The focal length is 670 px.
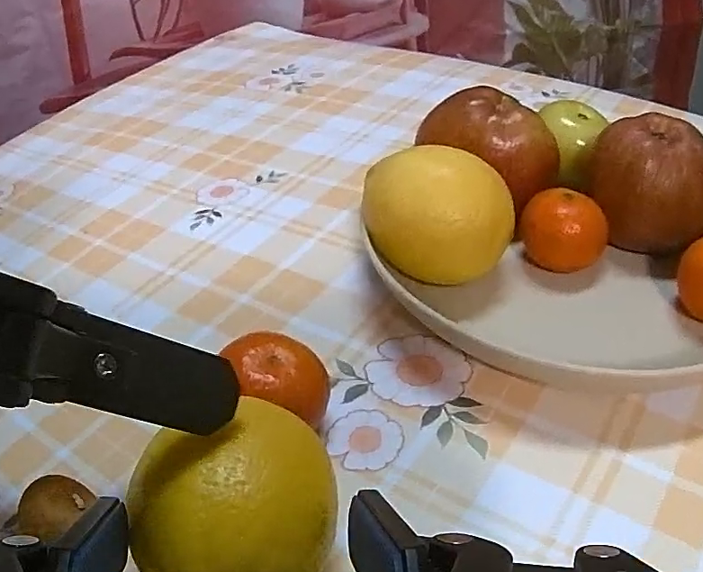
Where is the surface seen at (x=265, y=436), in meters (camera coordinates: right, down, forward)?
(-0.017, 0.031, 0.136)

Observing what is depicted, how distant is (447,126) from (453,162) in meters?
0.043

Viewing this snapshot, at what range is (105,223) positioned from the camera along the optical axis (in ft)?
1.176

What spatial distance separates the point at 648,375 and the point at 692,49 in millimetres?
965

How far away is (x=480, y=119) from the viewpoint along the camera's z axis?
291mm

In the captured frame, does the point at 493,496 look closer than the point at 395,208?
Yes

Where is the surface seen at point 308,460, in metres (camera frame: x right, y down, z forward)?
(-0.009, 0.037, 0.139)

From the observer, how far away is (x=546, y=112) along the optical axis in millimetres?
326

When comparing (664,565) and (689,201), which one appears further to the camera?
(689,201)

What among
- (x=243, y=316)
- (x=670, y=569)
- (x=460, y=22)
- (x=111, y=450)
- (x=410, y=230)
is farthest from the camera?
(x=460, y=22)

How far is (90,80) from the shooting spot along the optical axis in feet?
2.245

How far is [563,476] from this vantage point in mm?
207

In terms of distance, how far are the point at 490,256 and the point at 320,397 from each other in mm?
92

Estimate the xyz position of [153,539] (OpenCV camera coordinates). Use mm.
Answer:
(-39, 51, 125)

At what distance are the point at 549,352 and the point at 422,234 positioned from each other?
0.216 ft

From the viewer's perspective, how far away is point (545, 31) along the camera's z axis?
33.58 inches

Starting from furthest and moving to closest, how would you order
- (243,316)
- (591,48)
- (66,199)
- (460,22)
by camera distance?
1. (591,48)
2. (460,22)
3. (66,199)
4. (243,316)

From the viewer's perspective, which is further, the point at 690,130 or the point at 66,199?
the point at 66,199

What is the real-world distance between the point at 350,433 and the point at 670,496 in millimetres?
113

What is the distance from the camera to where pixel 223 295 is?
0.295 m

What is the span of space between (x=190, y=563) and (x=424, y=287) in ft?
0.582

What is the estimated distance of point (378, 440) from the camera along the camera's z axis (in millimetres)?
224

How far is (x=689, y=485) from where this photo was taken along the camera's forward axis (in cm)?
19.8
